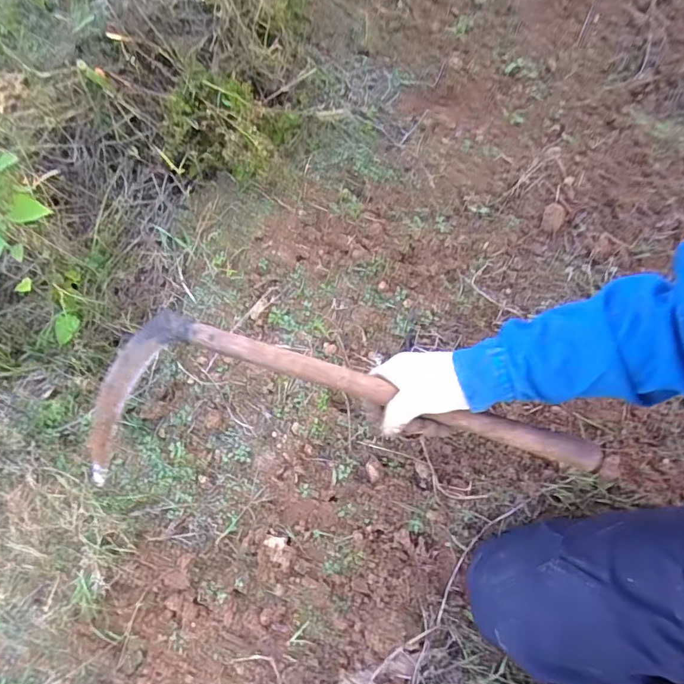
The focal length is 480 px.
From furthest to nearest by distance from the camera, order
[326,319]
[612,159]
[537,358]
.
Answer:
1. [612,159]
2. [326,319]
3. [537,358]

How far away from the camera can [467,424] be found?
20.40 inches

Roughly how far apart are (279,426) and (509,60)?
0.80 m

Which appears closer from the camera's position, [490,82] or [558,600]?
[558,600]

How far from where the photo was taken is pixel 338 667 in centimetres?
52.3

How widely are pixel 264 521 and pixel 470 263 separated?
0.49m

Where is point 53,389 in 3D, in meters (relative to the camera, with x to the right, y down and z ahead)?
(-0.452, 0.078, 0.730)

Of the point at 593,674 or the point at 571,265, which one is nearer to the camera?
the point at 593,674

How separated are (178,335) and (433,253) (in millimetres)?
421

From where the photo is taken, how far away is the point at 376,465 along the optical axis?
61.8cm

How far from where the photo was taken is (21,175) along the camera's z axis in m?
0.86

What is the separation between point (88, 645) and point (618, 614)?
60.0 cm

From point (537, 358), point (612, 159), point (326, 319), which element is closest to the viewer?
point (537, 358)

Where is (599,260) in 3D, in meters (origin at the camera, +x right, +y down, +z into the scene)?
(0.400, -0.122, 0.771)

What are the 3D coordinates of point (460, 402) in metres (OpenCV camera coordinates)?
(0.127, 0.067, 0.507)

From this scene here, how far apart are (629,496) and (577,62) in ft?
2.58

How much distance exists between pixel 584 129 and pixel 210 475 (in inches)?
33.44

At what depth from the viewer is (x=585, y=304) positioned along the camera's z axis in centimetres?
47.8

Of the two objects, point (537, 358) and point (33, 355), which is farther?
point (33, 355)

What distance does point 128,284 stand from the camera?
808mm

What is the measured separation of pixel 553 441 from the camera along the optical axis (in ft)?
1.69

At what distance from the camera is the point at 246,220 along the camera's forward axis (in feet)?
2.77

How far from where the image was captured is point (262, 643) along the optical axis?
20.43 inches
